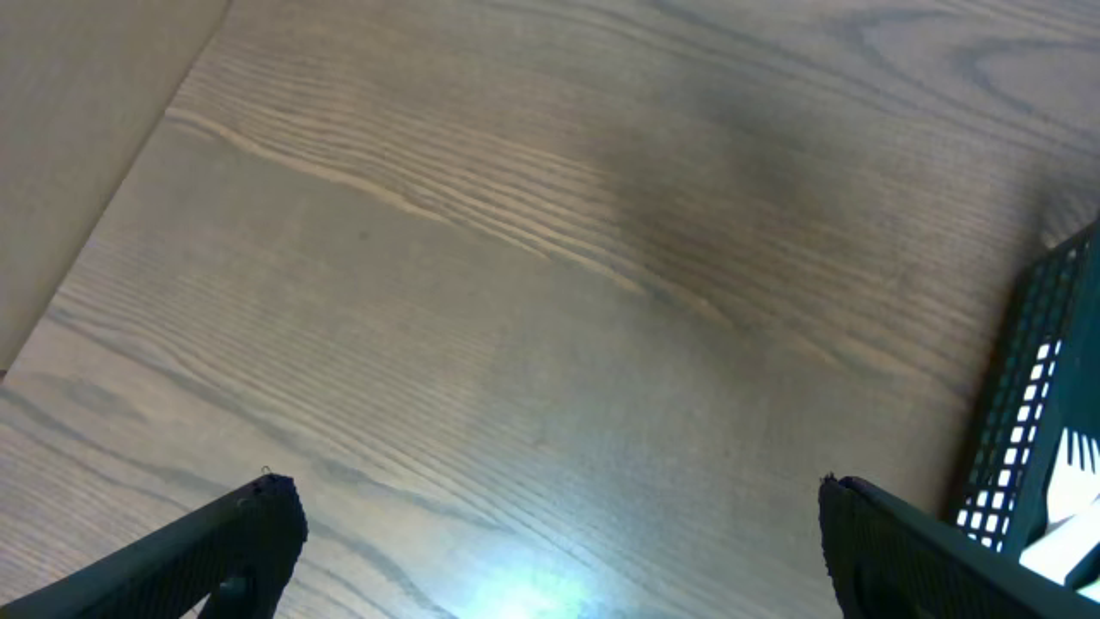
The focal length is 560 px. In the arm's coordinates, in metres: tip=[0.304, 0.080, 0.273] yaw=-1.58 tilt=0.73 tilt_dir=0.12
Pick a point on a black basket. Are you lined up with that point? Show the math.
Black basket: at (1040, 394)
Going straight down, the gripper lands at: (598, 474)
Offset right in the image ≈ 0.231 m
Offset up in the image ≈ 0.044 m
Image right, in the arm's axes = (cos(yaw), sin(yaw)) = (cos(-1.58), sin(-1.58)) = (-0.009, -1.000)
Image up, in the arm's axes = (-sin(yaw), cos(yaw)) = (1.000, -0.009)
Move = offset right × image right + offset up × image up = 0.231 × (-0.009, -1.000) + 0.044 × (1.000, -0.009) = (0.042, -0.231) m
Target = tip + move = (0.304, 0.080) + (0.042, -0.231) = (0.346, -0.151) m
Distance to move = √(0.042² + (-0.231)²) = 0.235 m
Lined up (within 0.02 m)? 0.235 ≥ 0.02, so no
